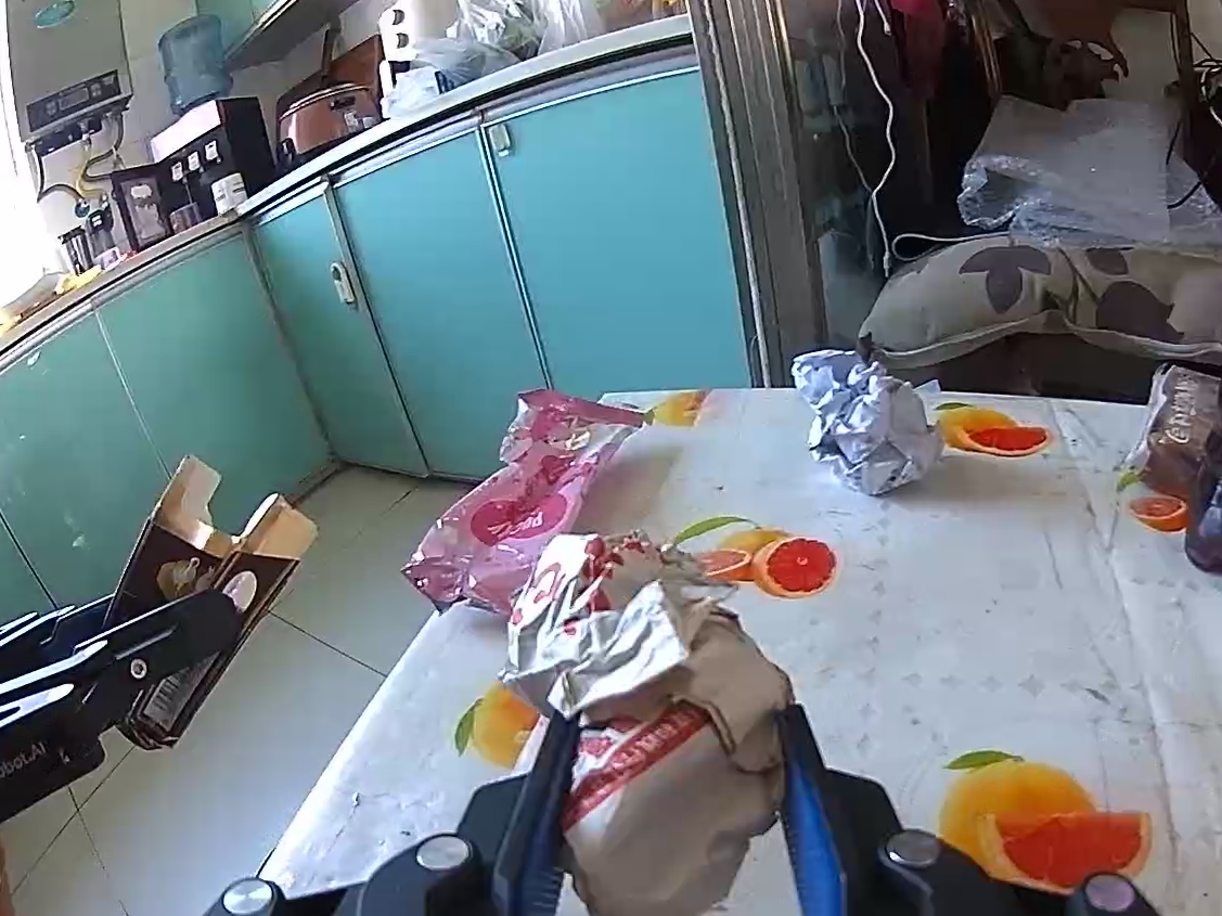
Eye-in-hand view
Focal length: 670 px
If the robot picked up the red-and-white paper wrapper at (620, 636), it would carry it to the fruit-print cloth at (1000, 607) by moving it to the right in the frame.
Since the fruit-print cloth at (1000, 607) won't move, the pink snack bag at (481, 549) must go to the right in the image to meet it.
Pushing the pink snack bag at (481, 549) to the red-and-white paper wrapper moves it, in depth from the camera, closer
Along the camera's depth axis, the red-and-white paper wrapper relative to the fruit-print cloth at (1000, 607) is closer.
